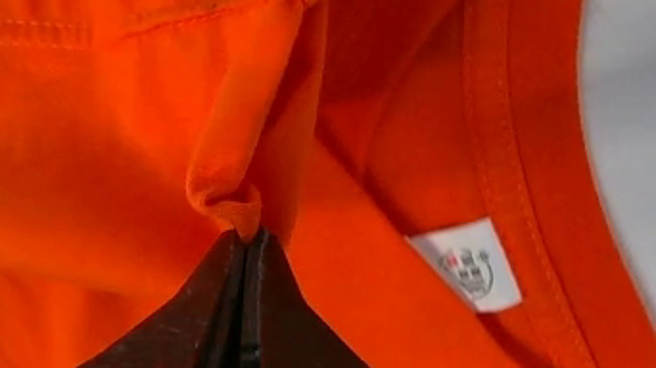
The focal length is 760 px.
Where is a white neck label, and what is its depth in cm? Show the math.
Location: (470, 263)
Edges: (449, 228), (484, 311)
Size in the image = sqrt((484 - 449)^2 + (311 - 228)^2) = 90 px
Real size: about 2.5 cm
Depth = focal length * real size / size in the image = 760 * 2.5 / 90 = 21.1 cm
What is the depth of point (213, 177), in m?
0.15
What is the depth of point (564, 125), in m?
0.19
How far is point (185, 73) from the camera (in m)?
0.17
